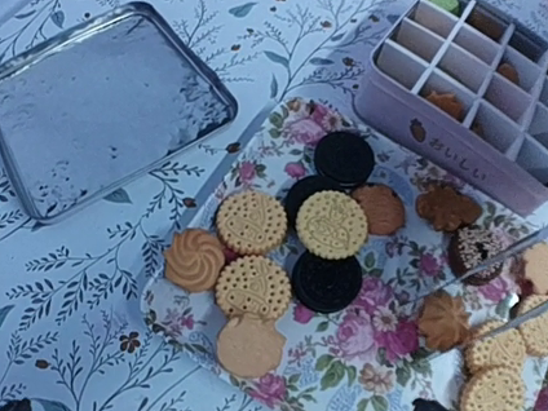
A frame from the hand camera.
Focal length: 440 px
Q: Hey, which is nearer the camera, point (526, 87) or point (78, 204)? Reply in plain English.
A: Point (78, 204) is in front.
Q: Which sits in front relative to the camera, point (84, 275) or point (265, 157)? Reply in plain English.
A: point (84, 275)
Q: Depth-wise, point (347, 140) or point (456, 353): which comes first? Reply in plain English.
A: That's point (456, 353).
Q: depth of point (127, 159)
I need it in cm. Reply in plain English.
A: Its depth is about 32 cm.
